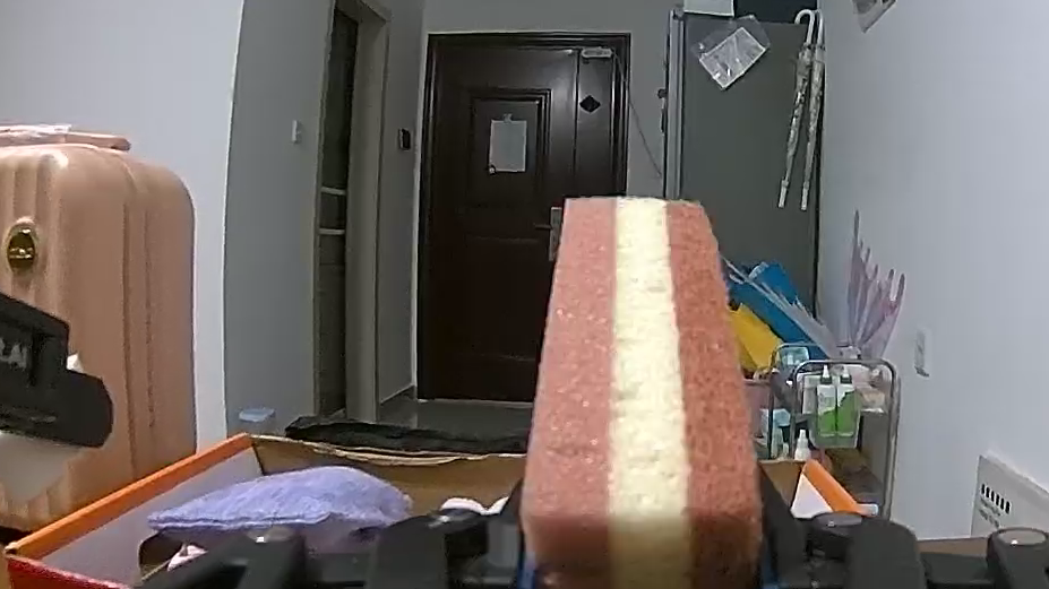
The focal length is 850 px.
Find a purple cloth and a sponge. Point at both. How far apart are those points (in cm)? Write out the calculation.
Purple cloth: pixel (338, 510), depth ≈ 28.4 cm
Sponge: pixel (641, 474), depth ≈ 10.2 cm
Gap in the image plane ≈ 12.6 cm
Depth gap = 28.4 − 10.2 = 18.2 cm
Distance = √(gap in the image plane² + depth gap²) = √(12.6² + 18.2²) = 22.1 cm
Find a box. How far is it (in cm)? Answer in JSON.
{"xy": [62, 575], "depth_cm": 22.7}
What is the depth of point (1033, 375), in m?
1.24
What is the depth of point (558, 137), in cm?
479.2
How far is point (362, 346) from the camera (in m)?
4.03
